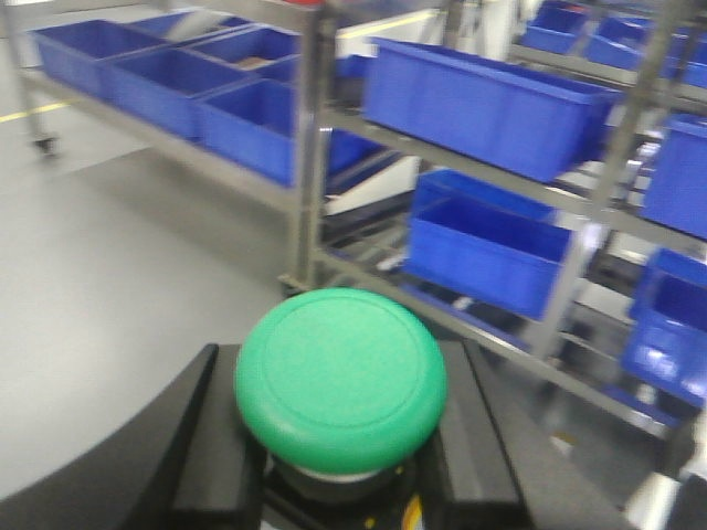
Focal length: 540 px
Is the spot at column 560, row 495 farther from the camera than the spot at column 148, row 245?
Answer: no
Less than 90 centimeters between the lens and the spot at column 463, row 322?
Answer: no
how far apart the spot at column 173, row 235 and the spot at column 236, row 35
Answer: about 88 centimeters
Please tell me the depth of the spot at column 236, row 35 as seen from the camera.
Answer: about 224 centimeters
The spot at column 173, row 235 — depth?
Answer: about 196 centimeters
